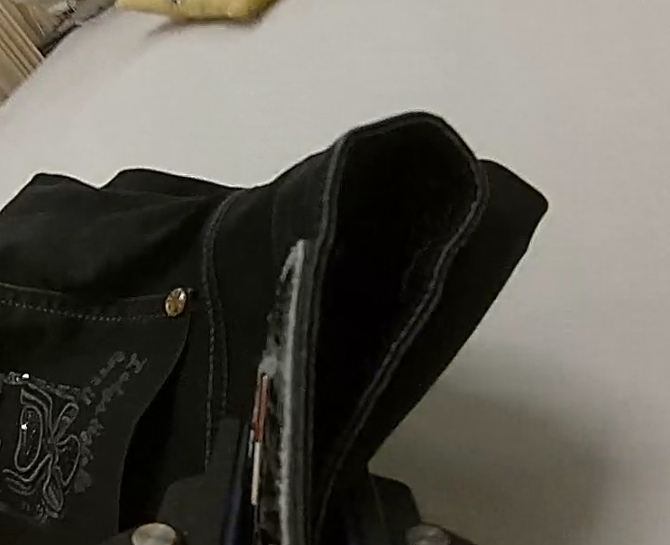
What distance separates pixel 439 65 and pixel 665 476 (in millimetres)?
390

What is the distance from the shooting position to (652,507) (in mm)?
187

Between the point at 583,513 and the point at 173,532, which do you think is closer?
the point at 173,532

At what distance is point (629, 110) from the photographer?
342mm

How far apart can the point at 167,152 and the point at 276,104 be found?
13.2cm

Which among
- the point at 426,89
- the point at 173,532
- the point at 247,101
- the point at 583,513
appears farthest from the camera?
the point at 247,101

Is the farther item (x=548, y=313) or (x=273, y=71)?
(x=273, y=71)

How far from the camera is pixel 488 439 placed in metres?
0.24

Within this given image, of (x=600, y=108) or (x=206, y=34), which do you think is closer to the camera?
(x=600, y=108)

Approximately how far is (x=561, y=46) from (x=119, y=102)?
63.4cm

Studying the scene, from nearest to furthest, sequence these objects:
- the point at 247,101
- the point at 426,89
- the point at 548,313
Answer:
the point at 548,313 < the point at 426,89 < the point at 247,101

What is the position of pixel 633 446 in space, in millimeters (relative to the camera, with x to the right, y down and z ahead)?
(131, 74, 208)

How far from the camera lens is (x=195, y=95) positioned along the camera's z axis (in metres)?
0.66

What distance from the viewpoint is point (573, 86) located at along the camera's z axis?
0.38m

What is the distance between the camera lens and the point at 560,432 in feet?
0.75

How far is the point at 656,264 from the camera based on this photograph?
0.858 ft

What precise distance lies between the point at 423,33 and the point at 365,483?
0.52 metres

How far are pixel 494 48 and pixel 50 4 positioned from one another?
5.378 ft

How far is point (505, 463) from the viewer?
229mm

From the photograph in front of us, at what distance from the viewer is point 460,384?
265mm

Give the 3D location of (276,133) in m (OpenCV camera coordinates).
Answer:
(-0.053, -0.129, 0.502)

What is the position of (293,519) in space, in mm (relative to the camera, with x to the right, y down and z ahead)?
(-6, 39, 82)

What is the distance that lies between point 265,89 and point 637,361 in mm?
475
